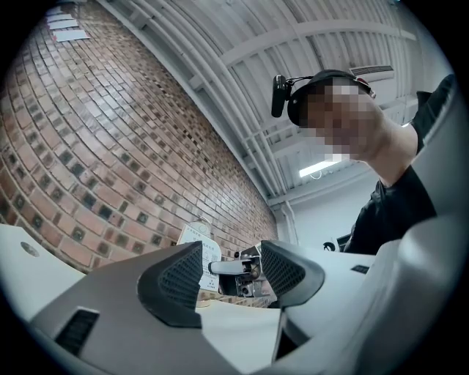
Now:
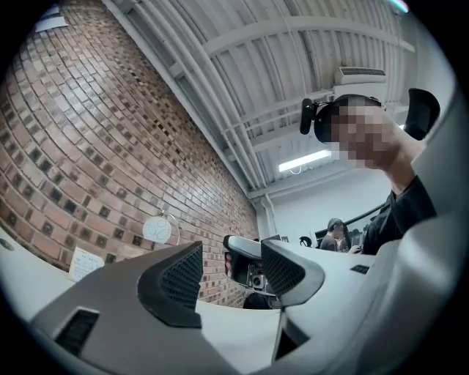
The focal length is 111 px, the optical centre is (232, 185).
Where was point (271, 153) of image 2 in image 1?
[290, 159]
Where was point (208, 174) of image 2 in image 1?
[232, 182]
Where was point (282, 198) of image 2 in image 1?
[302, 204]
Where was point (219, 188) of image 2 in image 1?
[243, 195]
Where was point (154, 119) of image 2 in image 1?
[183, 129]
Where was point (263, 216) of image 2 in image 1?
[283, 223]
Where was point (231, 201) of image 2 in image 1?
[254, 208]
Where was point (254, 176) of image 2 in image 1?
[274, 183]
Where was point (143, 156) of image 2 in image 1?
[177, 164]
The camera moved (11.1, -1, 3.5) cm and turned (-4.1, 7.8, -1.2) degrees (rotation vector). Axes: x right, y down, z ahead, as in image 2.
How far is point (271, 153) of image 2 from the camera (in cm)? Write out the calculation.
Match in image 1: (290, 159)
Lens distortion: too large to triangulate
Depth by eye ≈ 246.9 cm
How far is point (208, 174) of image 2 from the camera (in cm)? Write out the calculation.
Match in image 1: (232, 182)
Lens distortion: small
Without the rotation = (232, 182) rotated by (4.1, -7.8, 1.2) degrees = (217, 174)
Parallax in x = 217 - 208 = 9 px, too small to triangulate
Depth by eye ≈ 128.0 cm
